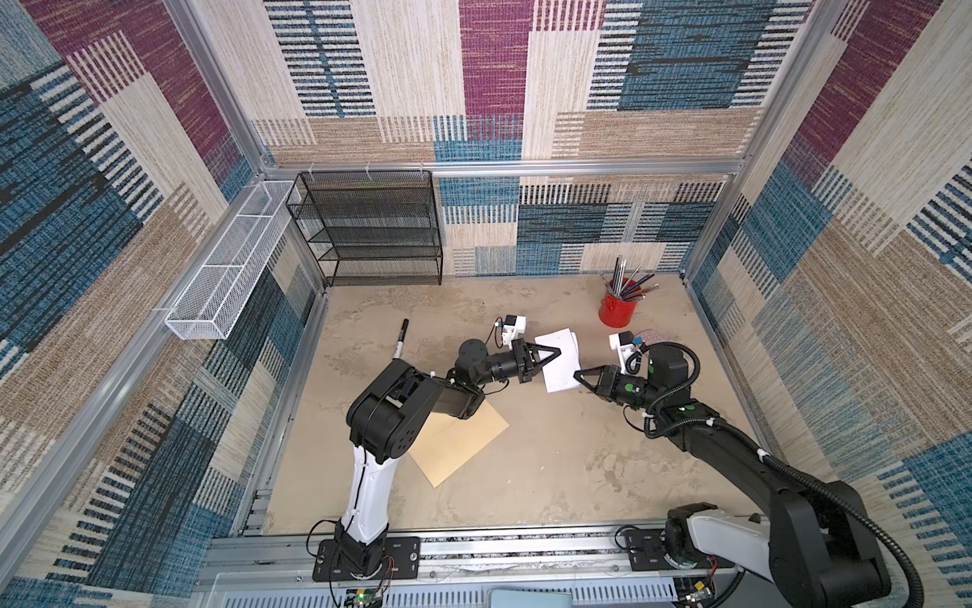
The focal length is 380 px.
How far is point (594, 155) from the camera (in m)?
0.959
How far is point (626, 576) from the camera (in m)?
0.734
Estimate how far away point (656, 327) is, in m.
1.100
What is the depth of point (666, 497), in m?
0.820
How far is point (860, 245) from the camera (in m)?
0.678
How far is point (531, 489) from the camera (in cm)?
83.0
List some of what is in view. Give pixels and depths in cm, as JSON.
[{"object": "pens in red cup", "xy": [626, 287], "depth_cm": 106.8}, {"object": "white mesh wire basket", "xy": [211, 303], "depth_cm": 71.5}, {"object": "red pen cup", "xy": [615, 311], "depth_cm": 106.6}, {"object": "black mesh wire shelf", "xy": [360, 224], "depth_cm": 110.9}]
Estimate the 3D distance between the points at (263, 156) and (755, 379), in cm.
133.0
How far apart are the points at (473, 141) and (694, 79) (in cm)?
49.3
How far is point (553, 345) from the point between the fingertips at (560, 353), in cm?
2.2
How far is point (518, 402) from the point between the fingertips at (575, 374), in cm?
18.8
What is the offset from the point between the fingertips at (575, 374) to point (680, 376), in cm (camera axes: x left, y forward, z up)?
-14.2, -17.6, 2.2
